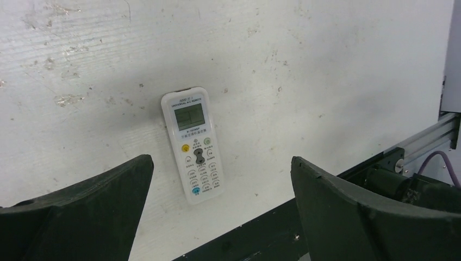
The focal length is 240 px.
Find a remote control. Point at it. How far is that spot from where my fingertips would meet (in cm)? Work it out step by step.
Where the fingertips would meet: at (221, 160), depth ≈ 14.9 cm
Remote control: at (185, 103), depth ≈ 23.8 cm
Forward = object depth - fingertip depth = 23.8 - 14.9 = 8.9 cm
Right of the fingertips ≈ -3.9 cm
Down from the fingertips ≈ -4.8 cm
Total distance = √(forward² + right² + down²) = √(8.9² + (-3.9)² + (-4.8)²) = 10.8 cm
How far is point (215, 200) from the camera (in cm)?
31.0
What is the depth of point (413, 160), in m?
0.507
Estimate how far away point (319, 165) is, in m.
0.380
